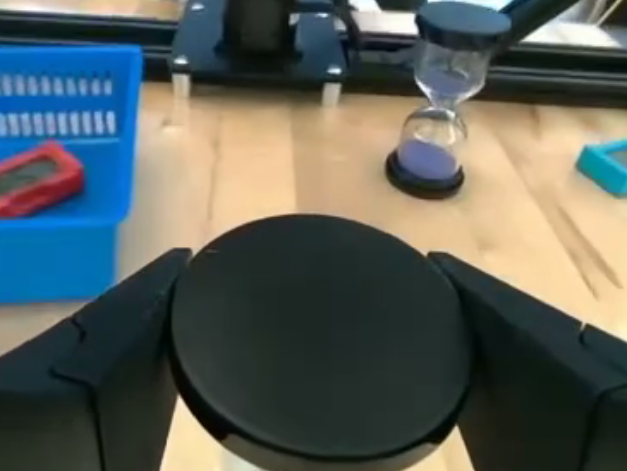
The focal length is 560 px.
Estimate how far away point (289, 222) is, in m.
0.099
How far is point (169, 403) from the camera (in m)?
0.088
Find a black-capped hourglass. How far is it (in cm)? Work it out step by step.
Location: (301, 330)
Edges: (172, 347), (471, 347)
Size in the image = 471 − 172 = 299 px
Real size ≈ 4.3 cm
Distance from the camera = focal length × real size ÷ size in the image = 560 × 4.3 ÷ 299 = 8.1 cm
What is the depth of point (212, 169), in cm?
32.8
